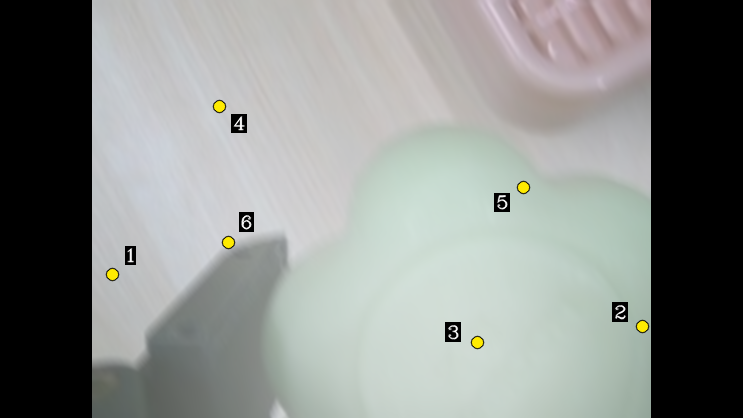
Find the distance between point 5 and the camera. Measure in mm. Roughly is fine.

~71 mm

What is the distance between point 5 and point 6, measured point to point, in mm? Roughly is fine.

~114 mm

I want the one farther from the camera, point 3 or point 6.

point 6

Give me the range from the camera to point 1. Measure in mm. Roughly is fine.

~168 mm

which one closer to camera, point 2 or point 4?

point 2

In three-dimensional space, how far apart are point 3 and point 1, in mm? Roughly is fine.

~137 mm

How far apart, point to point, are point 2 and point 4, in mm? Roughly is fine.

~136 mm

